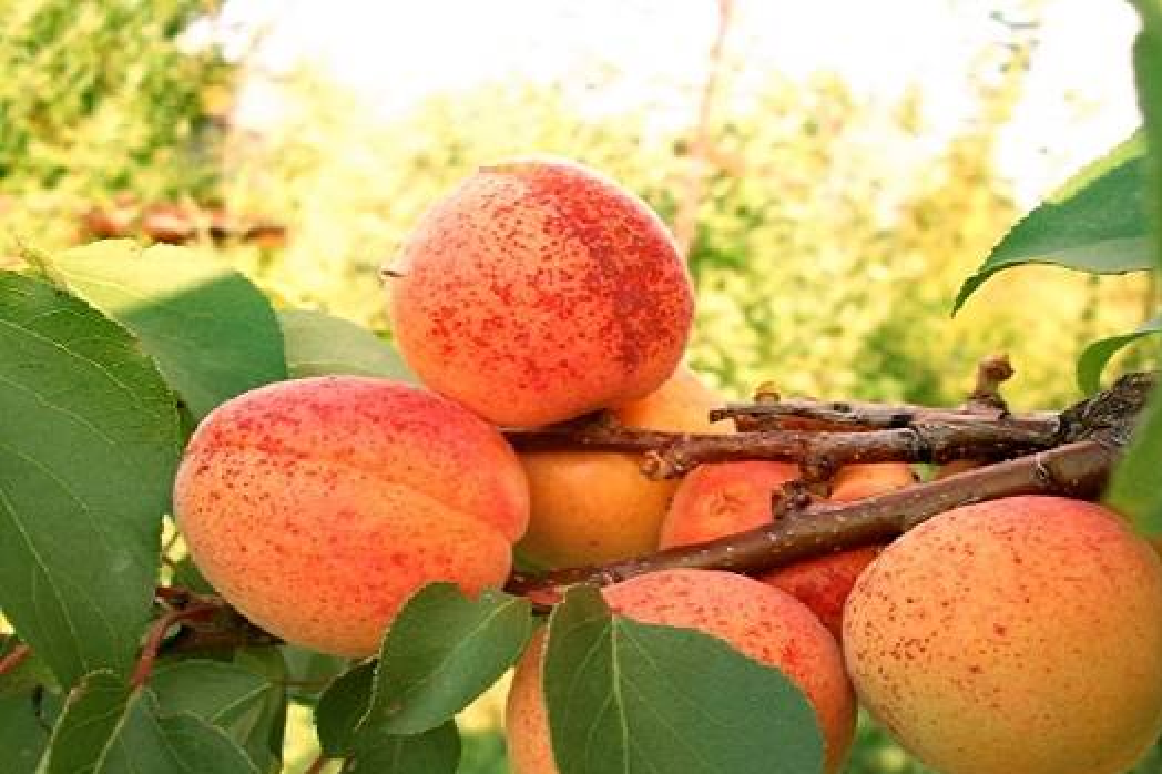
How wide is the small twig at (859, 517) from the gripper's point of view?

6 mm.

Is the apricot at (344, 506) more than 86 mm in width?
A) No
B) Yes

A

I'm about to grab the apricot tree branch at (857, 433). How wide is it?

8 mm.

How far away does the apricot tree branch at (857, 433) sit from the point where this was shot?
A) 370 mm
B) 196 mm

A

